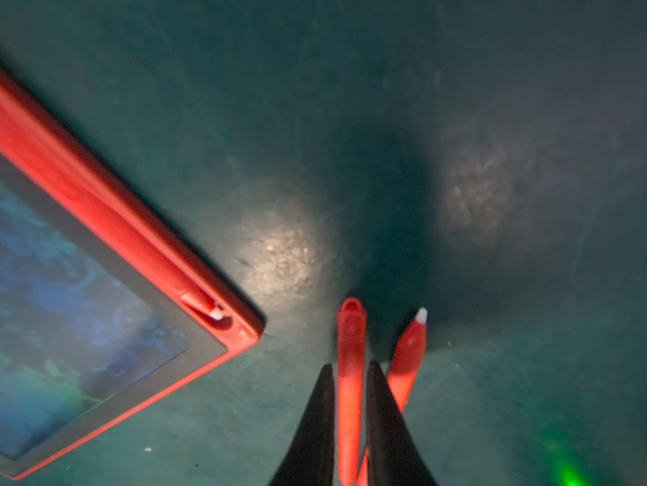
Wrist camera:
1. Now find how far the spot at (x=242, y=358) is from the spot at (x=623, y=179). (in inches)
5
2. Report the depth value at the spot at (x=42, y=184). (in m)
0.08
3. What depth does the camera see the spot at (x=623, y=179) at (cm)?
6
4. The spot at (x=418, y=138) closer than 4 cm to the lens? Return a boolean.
false
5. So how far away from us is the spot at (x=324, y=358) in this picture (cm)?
10
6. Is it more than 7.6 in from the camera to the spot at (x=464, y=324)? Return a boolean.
false
